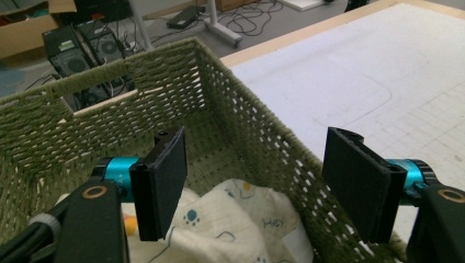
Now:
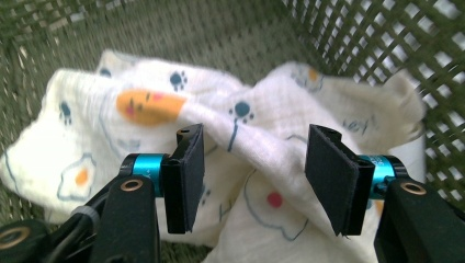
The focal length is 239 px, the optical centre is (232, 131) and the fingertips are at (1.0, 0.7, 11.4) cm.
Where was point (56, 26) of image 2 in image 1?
[70, 161]
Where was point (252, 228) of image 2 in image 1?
out of view
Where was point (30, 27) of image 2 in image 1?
[51, 164]
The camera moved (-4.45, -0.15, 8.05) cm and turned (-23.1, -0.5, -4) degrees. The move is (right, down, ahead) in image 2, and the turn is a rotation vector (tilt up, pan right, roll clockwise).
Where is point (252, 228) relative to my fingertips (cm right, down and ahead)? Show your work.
In image 1: out of view, so can't triangulate
Depth by eye ≈ 12.4 cm
Right of the camera = (x - centre x) * depth / focal length = (252 - 232) * 12.4 / 239 = 1.0 cm
Down from the camera = (y - centre y) * depth / focal length = (228 - 131) * 12.4 / 239 = 5.0 cm
From the fingertips = (right, down, depth) - fingertips = (1.0, 5.0, 12.4) - (1.0, 0.7, 11.4) = (0.0, 4.3, 1.0) cm
Between the fingers? no
